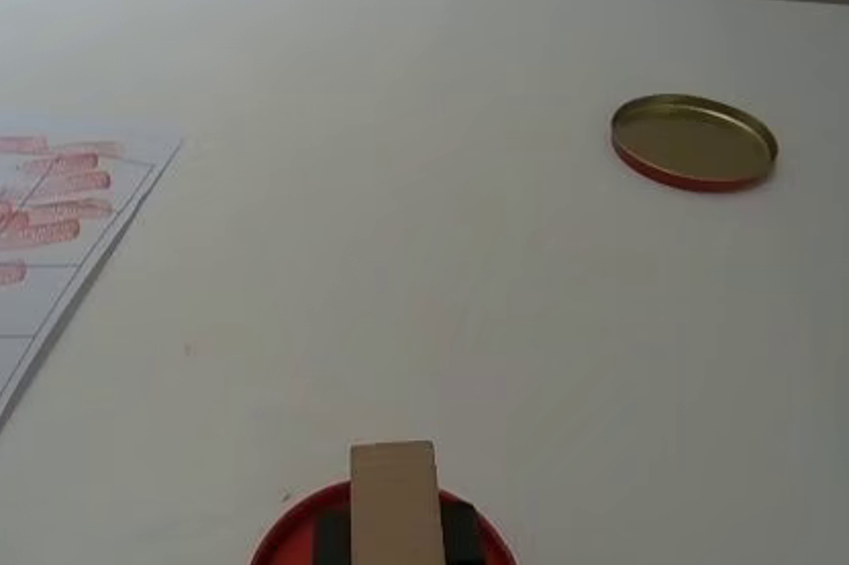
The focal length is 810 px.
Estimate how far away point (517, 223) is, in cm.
29.0
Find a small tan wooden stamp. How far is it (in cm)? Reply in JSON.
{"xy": [398, 517], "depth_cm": 15.8}
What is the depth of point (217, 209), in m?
0.294
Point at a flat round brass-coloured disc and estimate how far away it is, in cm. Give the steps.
Position in the image: (694, 139)
Edge pixels: (611, 127), (775, 160)
Size in pixels = √((775 − 611)² + (160 − 127)²) = 167 px
True size ≈ 6.4 cm
Depth = focal length × true size / size in pixels = 810 × 6.4 / 167 = 31.0 cm
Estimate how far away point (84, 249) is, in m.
0.275
